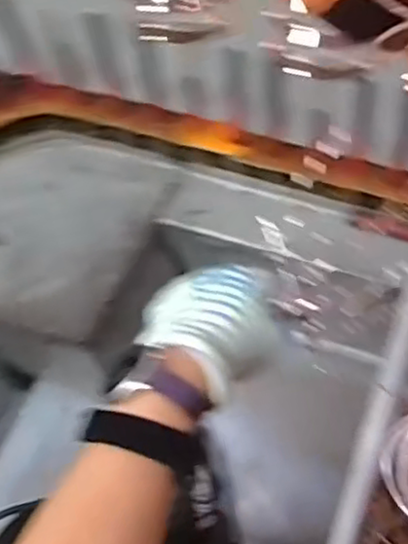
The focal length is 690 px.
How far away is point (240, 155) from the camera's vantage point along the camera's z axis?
2.828ft

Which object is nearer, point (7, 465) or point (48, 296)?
point (48, 296)

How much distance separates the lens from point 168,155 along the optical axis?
88.9 centimetres

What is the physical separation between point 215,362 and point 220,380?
0.038 feet

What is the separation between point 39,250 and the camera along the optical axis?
0.833 metres

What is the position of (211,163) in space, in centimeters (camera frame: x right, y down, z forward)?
(1.2, -13.3, 87.0)

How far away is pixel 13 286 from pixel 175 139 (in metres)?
0.269

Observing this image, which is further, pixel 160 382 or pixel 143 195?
pixel 143 195

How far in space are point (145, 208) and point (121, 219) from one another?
0.032 meters

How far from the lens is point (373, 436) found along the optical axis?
1.855ft

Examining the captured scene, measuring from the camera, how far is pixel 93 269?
2.683 ft

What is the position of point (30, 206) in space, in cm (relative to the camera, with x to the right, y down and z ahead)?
(-20.5, -7.7, 86.8)

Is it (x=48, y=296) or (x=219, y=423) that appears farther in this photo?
(x=219, y=423)

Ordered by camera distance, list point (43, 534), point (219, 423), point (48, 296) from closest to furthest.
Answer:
point (43, 534) < point (48, 296) < point (219, 423)

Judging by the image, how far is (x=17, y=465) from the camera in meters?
0.924

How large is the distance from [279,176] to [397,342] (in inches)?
11.32

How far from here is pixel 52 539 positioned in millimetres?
374

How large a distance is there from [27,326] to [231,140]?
33.0cm

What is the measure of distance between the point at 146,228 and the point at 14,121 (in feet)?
0.767

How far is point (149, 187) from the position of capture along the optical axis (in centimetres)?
86.7

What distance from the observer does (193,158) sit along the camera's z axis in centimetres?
87.9

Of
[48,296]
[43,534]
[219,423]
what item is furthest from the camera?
[219,423]

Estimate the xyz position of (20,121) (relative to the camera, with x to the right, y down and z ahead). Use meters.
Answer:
(-0.231, -0.193, 0.937)
